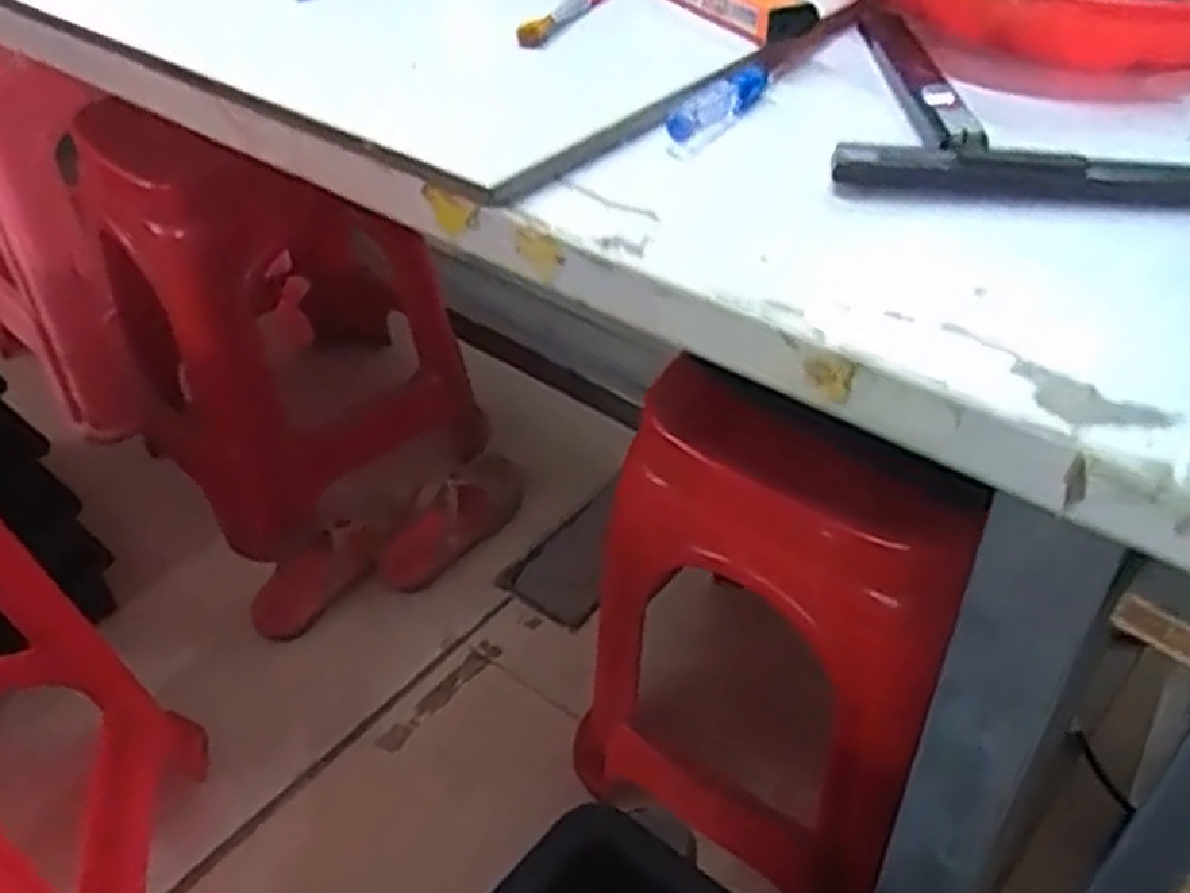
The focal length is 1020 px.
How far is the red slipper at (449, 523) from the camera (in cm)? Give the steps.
Opposite edges: (377, 576), (516, 467)
Actual span across the view ≈ 22.1 cm
Span in pixels = √((516 − 377)² + (576 − 467)²) = 177 px
Depth = focal length × actual span / span in pixels = 1020 × 22.1 / 177 = 127.4 cm
